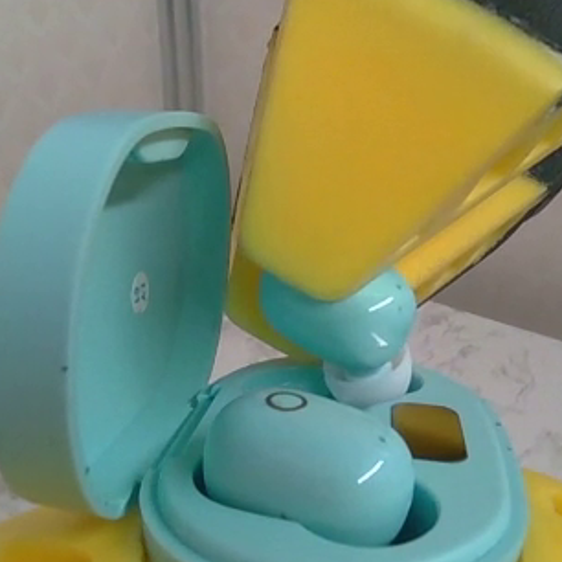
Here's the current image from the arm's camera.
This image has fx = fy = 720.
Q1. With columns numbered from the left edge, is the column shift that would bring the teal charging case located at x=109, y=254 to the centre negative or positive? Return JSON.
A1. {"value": "positive"}

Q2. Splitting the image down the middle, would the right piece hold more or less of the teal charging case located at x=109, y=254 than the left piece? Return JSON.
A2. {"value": "less"}

